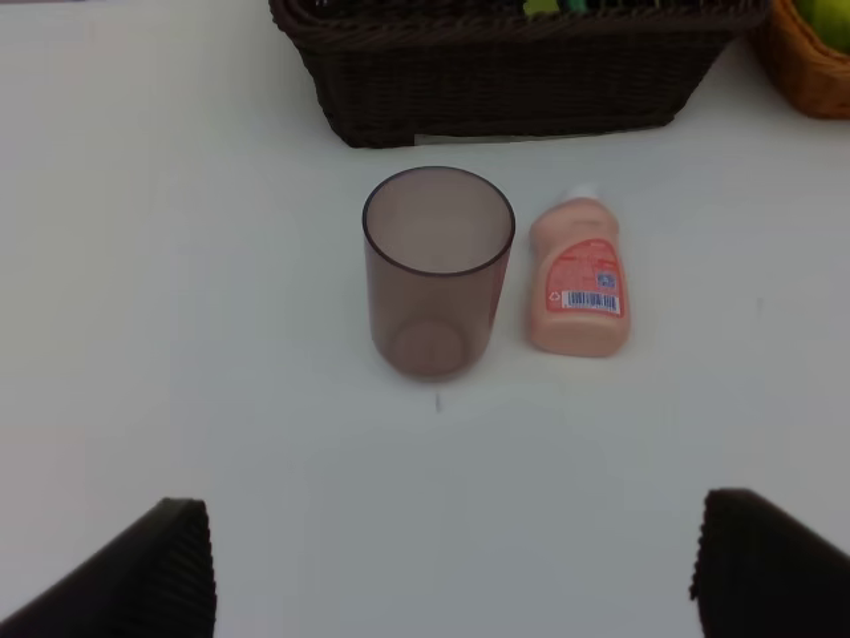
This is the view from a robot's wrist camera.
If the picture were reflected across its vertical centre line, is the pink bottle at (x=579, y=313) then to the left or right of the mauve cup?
left

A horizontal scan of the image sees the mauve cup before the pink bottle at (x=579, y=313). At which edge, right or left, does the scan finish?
right

